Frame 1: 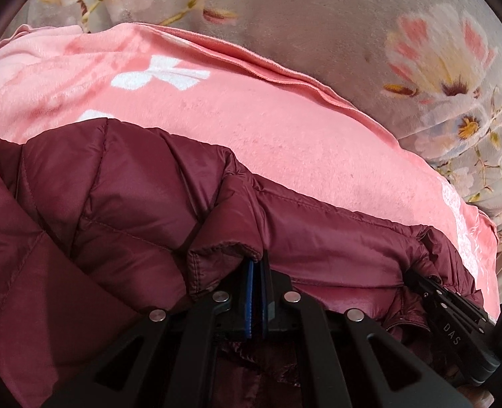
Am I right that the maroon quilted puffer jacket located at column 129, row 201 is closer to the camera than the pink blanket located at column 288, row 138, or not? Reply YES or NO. YES
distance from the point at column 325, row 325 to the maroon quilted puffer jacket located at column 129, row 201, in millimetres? 98 mm
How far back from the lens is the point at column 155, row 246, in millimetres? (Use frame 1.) 95 mm
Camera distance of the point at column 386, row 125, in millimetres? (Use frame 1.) 270 mm
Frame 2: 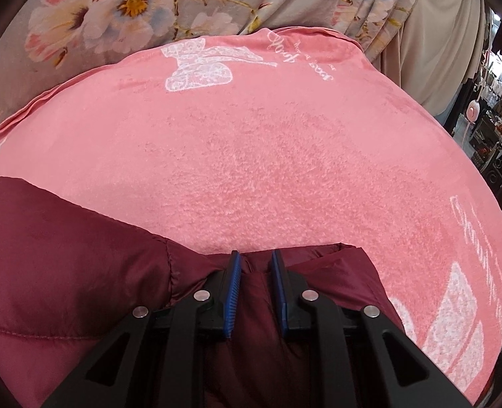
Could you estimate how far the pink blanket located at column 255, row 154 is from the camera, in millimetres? 188 mm
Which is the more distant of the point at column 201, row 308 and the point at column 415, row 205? the point at column 415, row 205
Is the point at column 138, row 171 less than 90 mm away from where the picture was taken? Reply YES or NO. NO
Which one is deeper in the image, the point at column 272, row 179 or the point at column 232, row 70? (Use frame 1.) the point at column 232, row 70
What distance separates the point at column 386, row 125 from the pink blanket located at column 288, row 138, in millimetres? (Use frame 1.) 225 mm
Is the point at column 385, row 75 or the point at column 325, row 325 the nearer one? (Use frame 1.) the point at column 325, row 325
